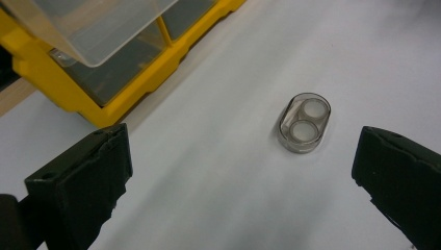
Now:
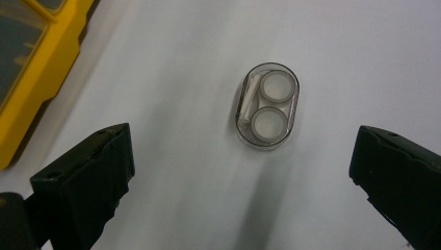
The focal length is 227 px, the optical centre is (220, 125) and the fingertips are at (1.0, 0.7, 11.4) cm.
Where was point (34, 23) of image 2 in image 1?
[158, 46]
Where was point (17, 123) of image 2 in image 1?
[127, 100]
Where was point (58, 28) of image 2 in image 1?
[171, 51]
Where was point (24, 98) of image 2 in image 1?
[137, 86]
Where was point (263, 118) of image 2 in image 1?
[300, 127]
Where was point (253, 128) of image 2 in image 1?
[291, 131]
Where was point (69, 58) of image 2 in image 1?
[169, 71]
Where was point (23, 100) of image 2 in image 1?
[136, 87]
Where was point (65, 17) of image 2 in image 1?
[177, 45]
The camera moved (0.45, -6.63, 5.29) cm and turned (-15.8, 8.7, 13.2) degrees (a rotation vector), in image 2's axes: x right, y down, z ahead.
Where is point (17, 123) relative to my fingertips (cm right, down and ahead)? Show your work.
Same point in image 1: (127, 100)
Lens distortion: small
Without the rotation = (127, 100) rotated by (15.8, -8.7, -13.2) degrees = (65, 59)
Parallax in y = 59 - 123 = -64 px
Pixels from centre = 59 - 125 = -66 px
Depth = (focal length * move down - pixels from centre * move ahead) / parallax = (227 * (-6.63) - (-66) * 5.29) / (-64) = (-1505.01 - (-349.14)) / (-64) = -1155.87 / (-64) = 18.1 cm
Right of the camera ~ -16.4 cm
Down from the camera ~ -0.1 cm
Offset = (right, down, depth) - fingertips = (-16.4, -0.1, 18.1) - (1.0, 0.7, 11.4) = (-17.4, -0.8, 6.7) cm
If I closed now, would that point be between the fingertips? no
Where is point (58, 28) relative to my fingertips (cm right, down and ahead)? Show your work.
Same point in image 1: (171, 51)
Lens distortion: small
Without the rotation = (171, 51) rotated by (15.8, -8.7, -13.2) degrees = (96, -12)
Parallax in y = -12 - 28 = -40 px
Pixels from centre = -12 - 125 = -137 px
Depth = (focal length * move down - pixels from centre * move ahead) / parallax = (227 * (-6.63) - (-137) * 5.29) / (-40) = (-1505.01 - (-724.73)) / (-40) = -780.28 / (-40) = 19.5 cm
Right of the camera ~ -14.1 cm
Down from the camera ~ -8.5 cm
Offset = (right, down, depth) - fingertips = (-14.1, -8.5, 19.5) - (1.0, 0.7, 11.4) = (-15.1, -9.2, 8.1) cm
If I closed now, would that point be between the fingertips? no
